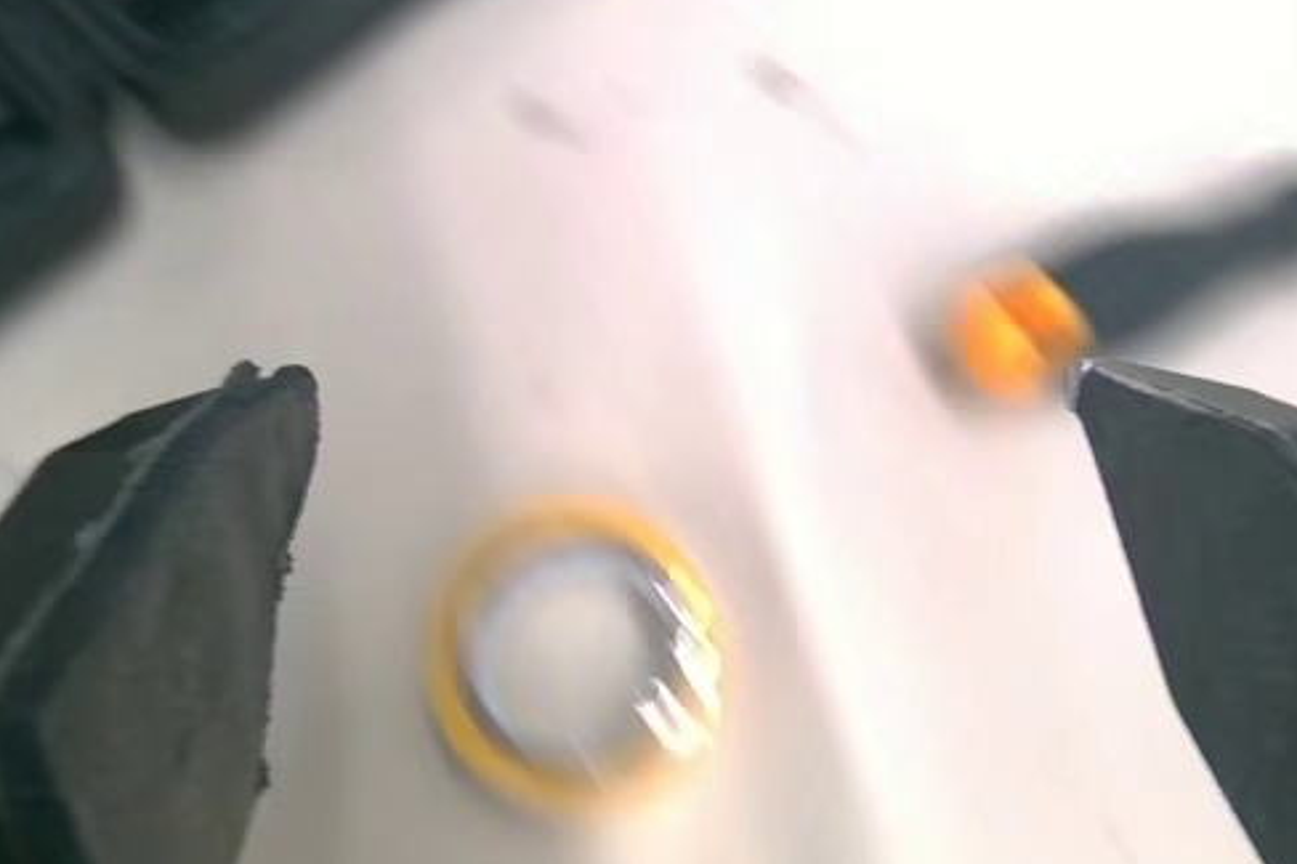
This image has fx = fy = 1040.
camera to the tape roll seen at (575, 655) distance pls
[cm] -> 17.0
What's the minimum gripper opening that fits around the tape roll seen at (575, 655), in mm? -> 47
